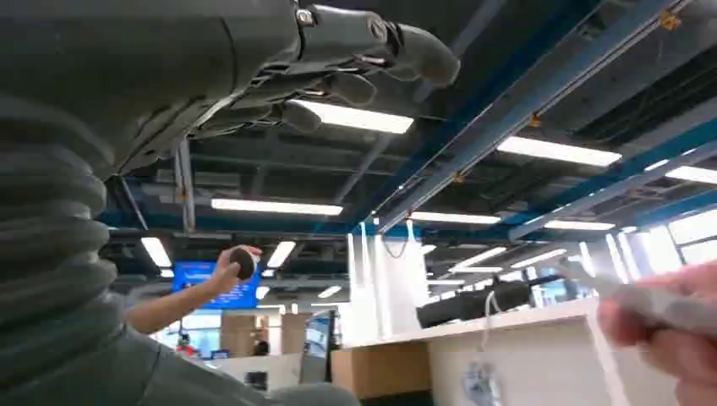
1. Is it more than 80 centimeters from the camera to the spot at pixel 626,360?
(A) Yes
(B) No
B
2. Estimate depth: the spot at pixel 569,331.
(A) 51.9 centimeters
(B) 25.6 centimeters
A
3. How far is the spot at pixel 612,357 from where the picture was taken?
(A) 4.6 centimeters
(B) 16.9 centimeters
(C) 32.3 centimeters
(D) 8.8 centimeters
C
4. I want to know how far the spot at pixel 626,360 is from the spot at pixel 569,331.
(A) 74.9 centimeters
(B) 39.7 centimeters
(C) 21.0 centimeters
(D) 11.1 centimeters
C
